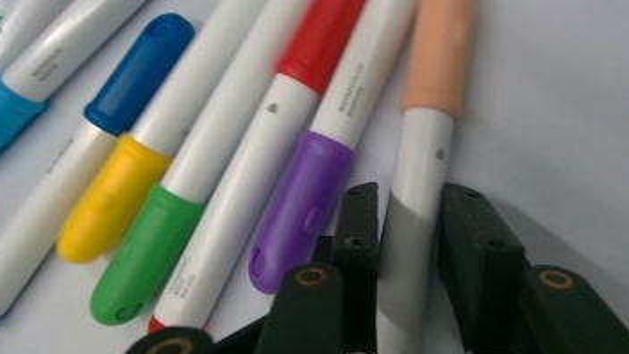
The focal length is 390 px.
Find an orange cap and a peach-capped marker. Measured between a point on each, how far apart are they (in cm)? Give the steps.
Orange cap: pixel (438, 65), depth ≈ 10.9 cm
Peach-capped marker: pixel (431, 104), depth ≈ 10.9 cm
Gap in the image plane ≈ 1.1 cm
Depth gap = 10.9 − 10.9 = 0.0 cm
Total distance = √(gap in the image plane² + depth gap²) = √(1.1² + 0.0²) = 1.1 cm
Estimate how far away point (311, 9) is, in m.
0.123
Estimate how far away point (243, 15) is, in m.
0.128
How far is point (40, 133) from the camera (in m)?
0.158
